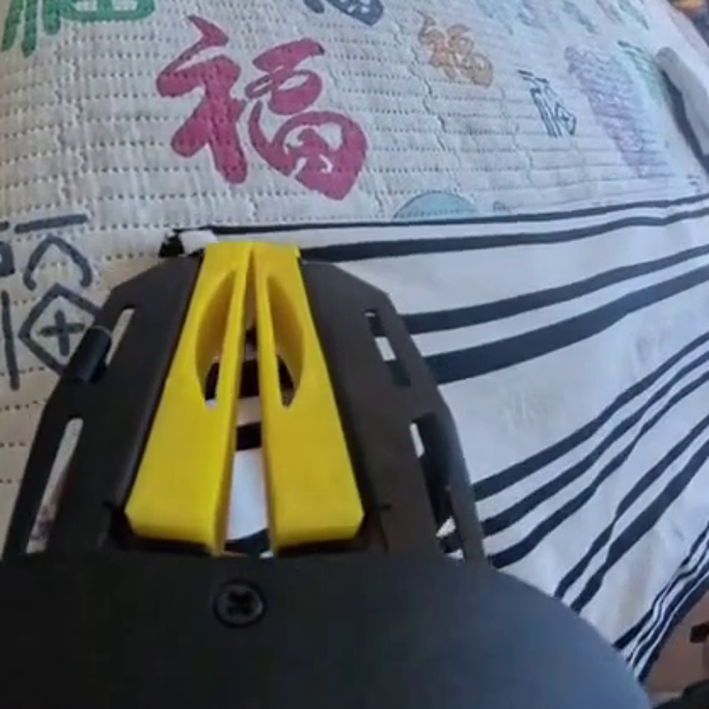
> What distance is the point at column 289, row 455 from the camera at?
7.6 centimeters
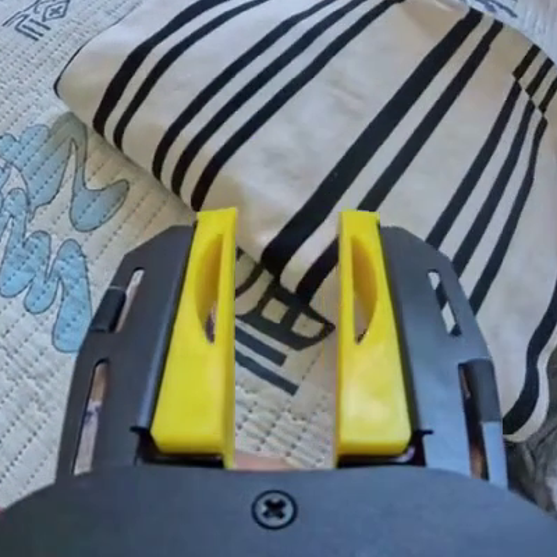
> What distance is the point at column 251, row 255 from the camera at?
20.6 centimeters
